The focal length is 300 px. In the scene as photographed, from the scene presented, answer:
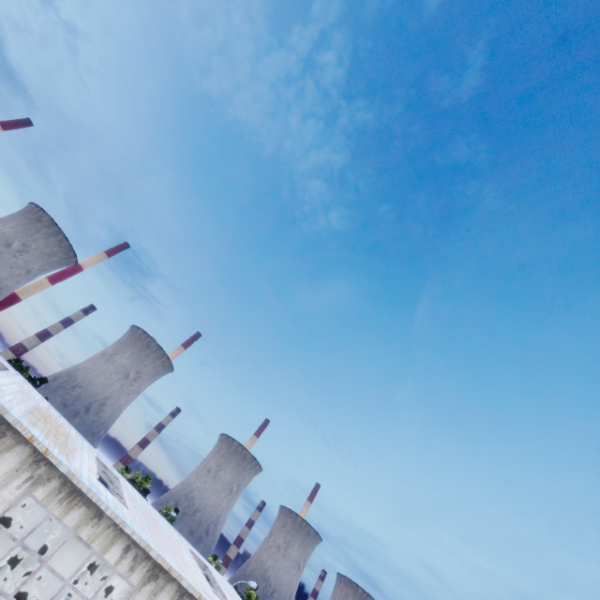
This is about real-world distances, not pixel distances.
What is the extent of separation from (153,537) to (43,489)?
5239mm

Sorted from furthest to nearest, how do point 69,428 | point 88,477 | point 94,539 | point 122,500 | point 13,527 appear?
point 13,527, point 69,428, point 122,500, point 88,477, point 94,539

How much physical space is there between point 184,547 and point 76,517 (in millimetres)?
9005

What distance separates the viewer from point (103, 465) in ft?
54.1

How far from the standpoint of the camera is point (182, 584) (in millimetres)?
12102

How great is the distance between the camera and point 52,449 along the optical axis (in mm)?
11000

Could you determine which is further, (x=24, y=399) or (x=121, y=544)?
(x=24, y=399)

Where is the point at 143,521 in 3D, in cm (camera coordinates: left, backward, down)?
(729, -1401, 1035)

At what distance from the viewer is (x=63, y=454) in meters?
11.6

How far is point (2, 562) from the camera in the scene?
19.9 metres

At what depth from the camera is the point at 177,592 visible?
12266mm

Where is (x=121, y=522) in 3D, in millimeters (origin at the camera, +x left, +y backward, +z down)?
(6762, -11359, 8431)

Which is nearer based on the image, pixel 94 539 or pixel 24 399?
pixel 94 539

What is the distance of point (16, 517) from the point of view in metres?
20.7

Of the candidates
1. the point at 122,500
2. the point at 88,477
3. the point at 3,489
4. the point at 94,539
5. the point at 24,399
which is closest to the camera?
the point at 3,489

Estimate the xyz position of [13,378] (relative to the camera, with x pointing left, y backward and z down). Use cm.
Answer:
(1404, -1470, 384)

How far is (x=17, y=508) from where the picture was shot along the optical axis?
68.5 feet

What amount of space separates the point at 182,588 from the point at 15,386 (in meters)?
11.4

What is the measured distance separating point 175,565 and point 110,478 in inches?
263

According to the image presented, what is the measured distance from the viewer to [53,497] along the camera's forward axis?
10664 millimetres

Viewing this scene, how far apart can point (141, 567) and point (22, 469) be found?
5871 millimetres

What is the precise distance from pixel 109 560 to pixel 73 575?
1.06m

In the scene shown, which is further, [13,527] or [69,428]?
[13,527]
